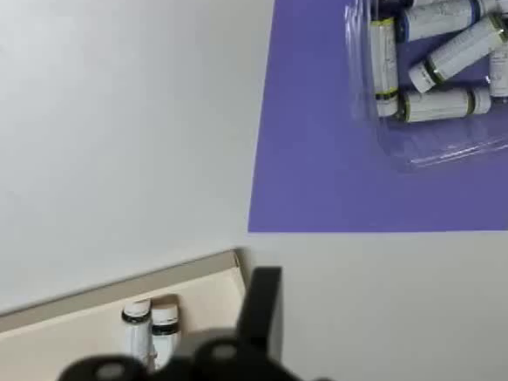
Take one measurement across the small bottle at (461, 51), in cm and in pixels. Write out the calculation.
Physical size ≈ 8.0 cm
Endpoints: (412, 83), (504, 24)
Size in the image = √((504 − 412)² + (83 − 24)²) = 109 px
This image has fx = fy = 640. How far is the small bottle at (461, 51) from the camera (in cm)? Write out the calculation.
Depth = focal length × physical size / size in the image = 640 × 8.0 / 109 = 47.0 cm
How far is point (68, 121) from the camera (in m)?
0.449
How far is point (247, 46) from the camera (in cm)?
45.8
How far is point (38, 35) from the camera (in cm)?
41.5
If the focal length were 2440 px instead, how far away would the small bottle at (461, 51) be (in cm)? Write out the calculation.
Depth = focal length × physical size / size in the image = 2440 × 8.0 / 109 = 179.1 cm
